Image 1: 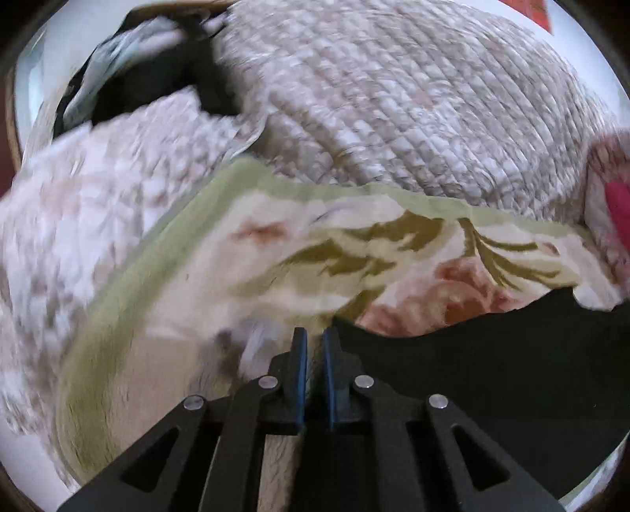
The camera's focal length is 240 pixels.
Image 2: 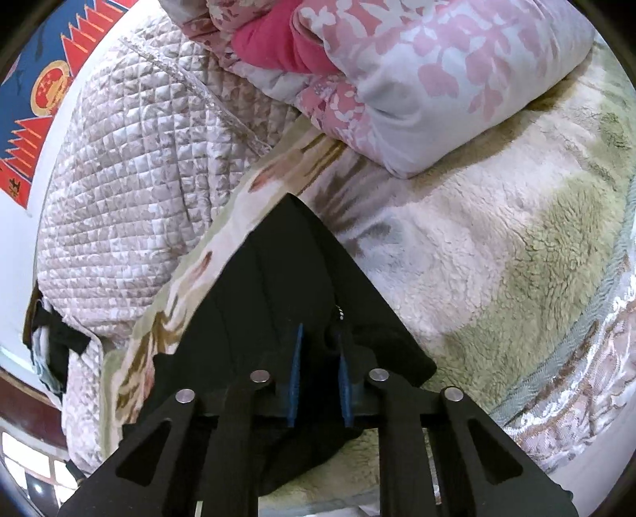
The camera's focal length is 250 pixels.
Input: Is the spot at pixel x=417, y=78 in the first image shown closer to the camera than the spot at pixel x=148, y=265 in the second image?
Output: yep
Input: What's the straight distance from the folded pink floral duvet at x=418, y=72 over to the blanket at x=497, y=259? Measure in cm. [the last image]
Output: 9.8
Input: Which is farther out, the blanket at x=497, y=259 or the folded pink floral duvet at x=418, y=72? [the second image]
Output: blanket
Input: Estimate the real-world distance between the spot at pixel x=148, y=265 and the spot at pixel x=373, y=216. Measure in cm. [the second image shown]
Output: 52.9
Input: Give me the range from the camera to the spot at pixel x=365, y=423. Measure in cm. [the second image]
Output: 6.4
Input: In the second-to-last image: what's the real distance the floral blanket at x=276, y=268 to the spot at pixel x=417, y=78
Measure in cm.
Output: 41.9
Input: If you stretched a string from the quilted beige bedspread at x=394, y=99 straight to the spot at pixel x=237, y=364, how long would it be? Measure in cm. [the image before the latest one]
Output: 44.3
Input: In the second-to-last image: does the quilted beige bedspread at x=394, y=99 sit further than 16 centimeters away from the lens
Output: yep
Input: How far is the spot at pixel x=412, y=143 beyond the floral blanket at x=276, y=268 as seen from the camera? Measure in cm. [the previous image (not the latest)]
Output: 15.1
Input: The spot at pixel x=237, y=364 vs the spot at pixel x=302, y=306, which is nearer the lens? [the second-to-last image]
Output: spot at pixel x=237, y=364
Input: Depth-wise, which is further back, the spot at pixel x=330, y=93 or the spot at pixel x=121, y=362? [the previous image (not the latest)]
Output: spot at pixel x=330, y=93
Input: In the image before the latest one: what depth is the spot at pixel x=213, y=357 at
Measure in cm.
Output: 15.5
